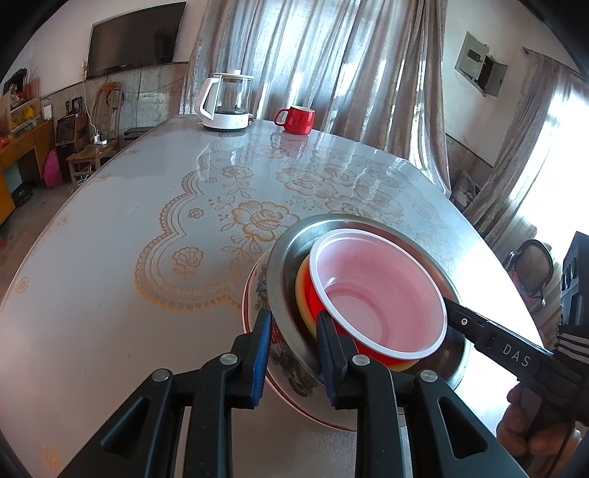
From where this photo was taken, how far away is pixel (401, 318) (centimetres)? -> Pixel (401, 318) sits about 16.9 cm away.
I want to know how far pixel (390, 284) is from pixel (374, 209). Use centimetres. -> approx 24.8 cm
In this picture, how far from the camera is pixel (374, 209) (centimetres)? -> It's roughly 39.4 cm from the lens.
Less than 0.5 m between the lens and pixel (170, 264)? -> Yes.
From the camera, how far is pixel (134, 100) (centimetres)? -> About 124.5 cm.
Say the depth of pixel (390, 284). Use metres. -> The camera is 0.183 m from pixel (390, 284).
